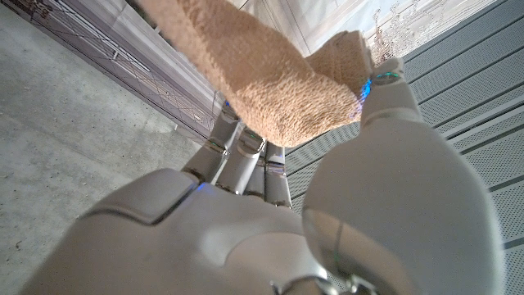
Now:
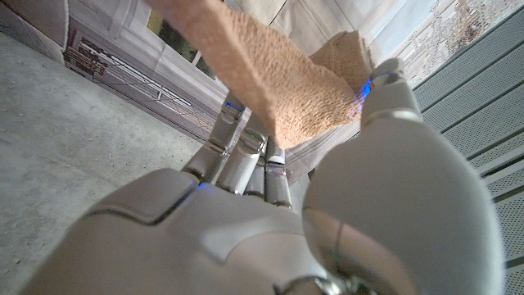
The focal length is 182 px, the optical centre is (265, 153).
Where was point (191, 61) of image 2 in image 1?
[153, 28]
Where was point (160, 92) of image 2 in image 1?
[116, 51]
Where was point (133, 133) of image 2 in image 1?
[78, 88]
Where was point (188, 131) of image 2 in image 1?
[144, 97]
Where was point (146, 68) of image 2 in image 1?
[102, 23]
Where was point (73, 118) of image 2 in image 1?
[1, 59]
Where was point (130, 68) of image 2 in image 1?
[82, 19]
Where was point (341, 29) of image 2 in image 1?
[293, 35]
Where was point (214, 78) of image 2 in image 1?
[177, 49]
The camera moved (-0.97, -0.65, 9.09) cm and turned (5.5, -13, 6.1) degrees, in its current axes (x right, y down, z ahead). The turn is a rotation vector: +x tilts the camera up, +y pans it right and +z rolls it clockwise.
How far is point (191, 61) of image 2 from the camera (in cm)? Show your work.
Match in image 1: (153, 28)
Lens distortion: small, but non-square pixels can throw off triangulation
Estimated depth ≈ 49.8 cm
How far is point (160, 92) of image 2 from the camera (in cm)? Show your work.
Match in image 1: (116, 51)
Lens distortion: small, but non-square pixels can throw off triangulation
Estimated depth ≈ 52.7 cm
